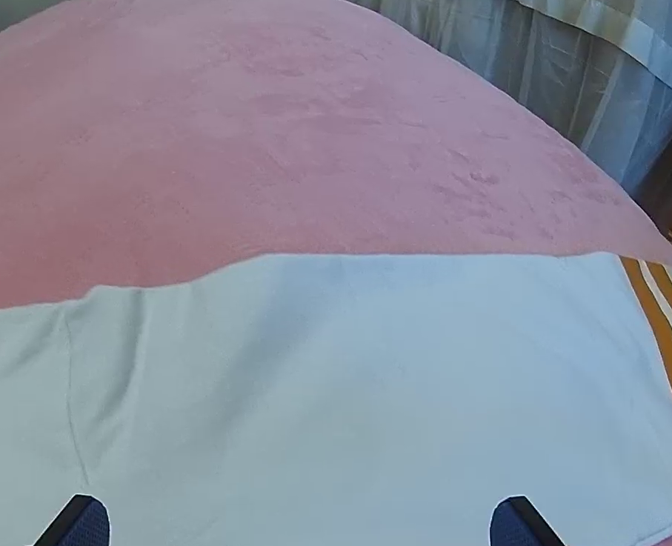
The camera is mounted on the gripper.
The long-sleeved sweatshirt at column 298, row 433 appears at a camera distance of 7 in.
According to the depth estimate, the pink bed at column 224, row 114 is 13 in from the camera.
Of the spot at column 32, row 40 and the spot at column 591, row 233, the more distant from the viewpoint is the spot at column 32, row 40.
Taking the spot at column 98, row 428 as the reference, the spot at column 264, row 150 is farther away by 5 in.
